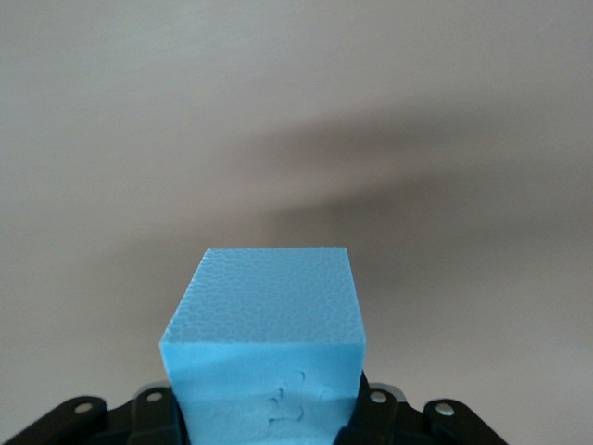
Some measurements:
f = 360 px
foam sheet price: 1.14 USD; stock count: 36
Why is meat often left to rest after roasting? Resting lets the juices settle back through the meat, so less runs out when it is cut.
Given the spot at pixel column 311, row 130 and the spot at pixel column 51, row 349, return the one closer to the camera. The spot at pixel column 311, row 130.
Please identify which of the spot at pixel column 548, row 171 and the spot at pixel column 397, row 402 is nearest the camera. The spot at pixel column 397, row 402.
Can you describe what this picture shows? A light blue foam-like block is held between the black fingers of a gripper, above a plain greyish surface with soft shadows on it.
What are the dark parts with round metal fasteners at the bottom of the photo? They are the black fingers of a gripper.
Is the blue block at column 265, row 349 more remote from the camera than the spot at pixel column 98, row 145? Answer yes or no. No.
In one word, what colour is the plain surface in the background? Grey
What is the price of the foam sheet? The foam sheet costs 1.14 USD.
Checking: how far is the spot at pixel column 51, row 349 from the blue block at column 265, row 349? Approx. 35.6 centimeters.
